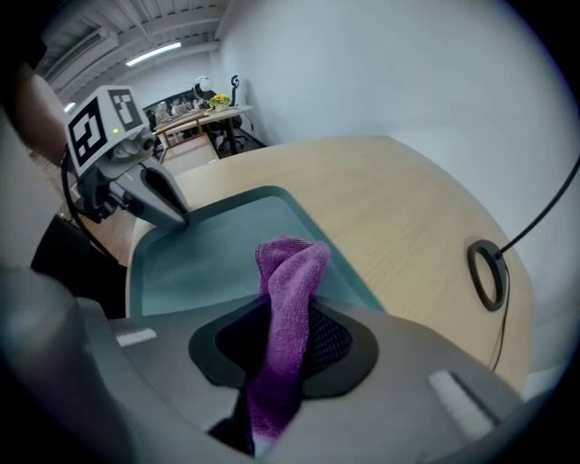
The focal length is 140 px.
1. Find the depth of point (170, 161). A rough figure will do.
The camera is 57 centimeters from point (170, 161).
2. Seen from the camera, which is farther off, the purple cloth located at (290, 264) or point (368, 223)?
Point (368, 223), by depth.
3. Between point (300, 331) and point (240, 173), which is further from where the shot was taken?
The farther one is point (240, 173).
